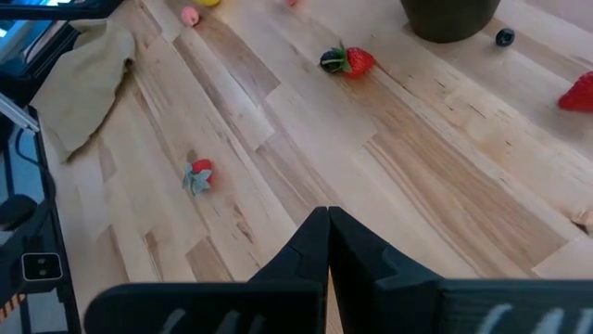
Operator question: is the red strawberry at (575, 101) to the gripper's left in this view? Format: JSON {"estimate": false}
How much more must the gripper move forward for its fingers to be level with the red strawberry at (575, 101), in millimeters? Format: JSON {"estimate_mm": 147}
